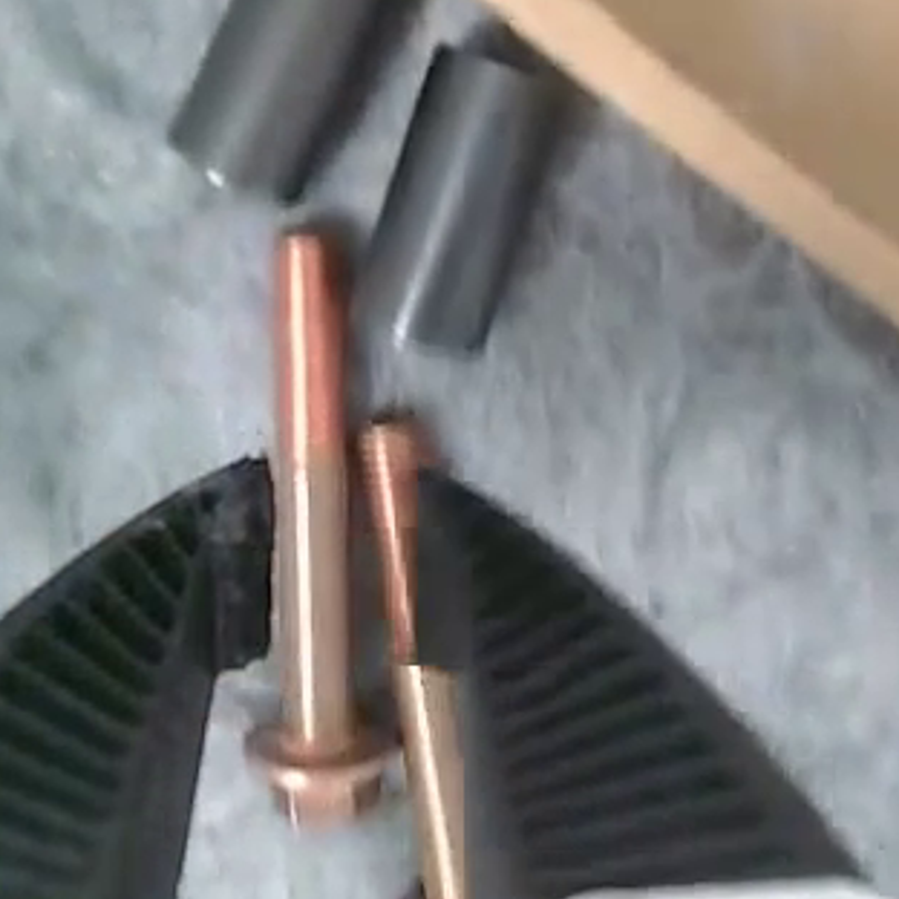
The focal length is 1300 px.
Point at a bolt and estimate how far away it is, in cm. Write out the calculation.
Location: (318, 756)
Edge pixels: (319, 240), (319, 825)
Size in pixels = 825 - 240 = 585 px
True size ~ 7.5 cm
Distance from the camera = focal length * true size / size in pixels = 1300 * 7.5 / 585 = 16.7 cm
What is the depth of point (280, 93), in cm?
15.4
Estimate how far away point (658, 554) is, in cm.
17.2
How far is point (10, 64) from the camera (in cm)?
16.8
